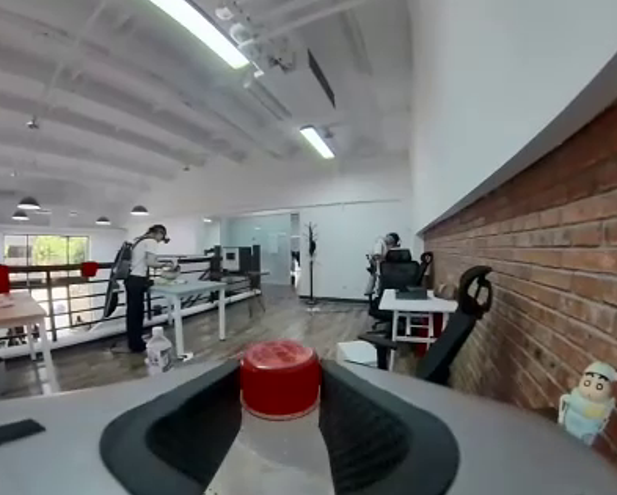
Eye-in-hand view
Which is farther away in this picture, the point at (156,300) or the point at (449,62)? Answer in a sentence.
Depth comparison of the point at (156,300) and the point at (449,62): the farther is the point at (156,300).
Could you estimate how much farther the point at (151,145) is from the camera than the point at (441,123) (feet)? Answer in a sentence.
The depth of the point at (151,145) exceeds that of the point at (441,123) by 9.3 feet.
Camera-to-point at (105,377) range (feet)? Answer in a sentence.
The point at (105,377) has a depth from the camera of 5.1 feet.
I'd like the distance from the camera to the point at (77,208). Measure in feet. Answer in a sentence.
The z-distance from the camera to the point at (77,208) is 13.5 feet.
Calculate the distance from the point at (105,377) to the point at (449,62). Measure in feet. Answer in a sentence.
The direct distance between the point at (105,377) and the point at (449,62) works out to 11.0 feet.
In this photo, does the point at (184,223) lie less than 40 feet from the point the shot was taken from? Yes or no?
Yes
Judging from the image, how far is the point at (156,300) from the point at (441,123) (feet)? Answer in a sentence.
The real-world distance between the point at (156,300) and the point at (441,123) is approximately 14.9 feet.
